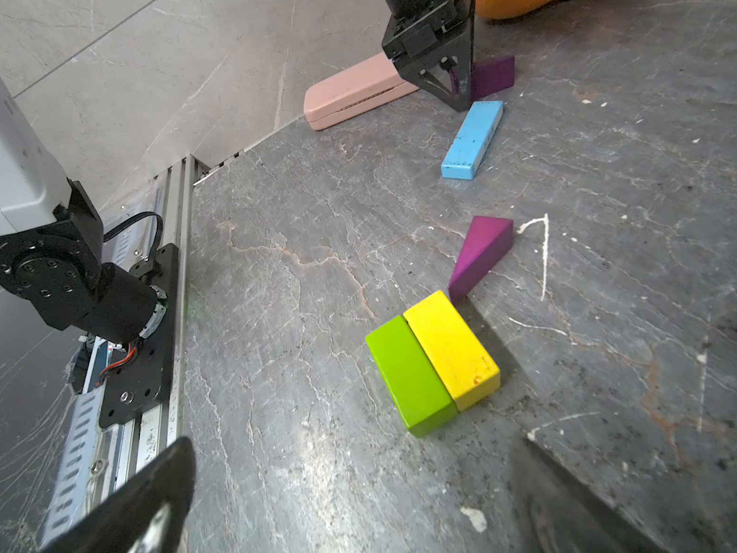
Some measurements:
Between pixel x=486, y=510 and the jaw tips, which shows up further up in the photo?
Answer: the jaw tips
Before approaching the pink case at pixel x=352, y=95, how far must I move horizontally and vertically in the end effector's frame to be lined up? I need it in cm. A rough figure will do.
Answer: left 1 cm; up 9 cm
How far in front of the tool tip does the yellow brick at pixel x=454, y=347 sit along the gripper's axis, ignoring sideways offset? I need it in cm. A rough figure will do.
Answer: 8 cm
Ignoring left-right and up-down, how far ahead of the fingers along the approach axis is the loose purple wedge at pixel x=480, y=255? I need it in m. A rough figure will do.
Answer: 0.13 m
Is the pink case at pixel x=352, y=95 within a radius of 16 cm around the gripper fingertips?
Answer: no
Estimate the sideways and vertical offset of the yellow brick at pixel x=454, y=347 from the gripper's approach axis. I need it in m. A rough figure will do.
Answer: right 0.05 m; down 0.03 m
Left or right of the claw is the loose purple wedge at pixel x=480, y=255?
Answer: right
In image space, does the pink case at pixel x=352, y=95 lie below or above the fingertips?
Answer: above
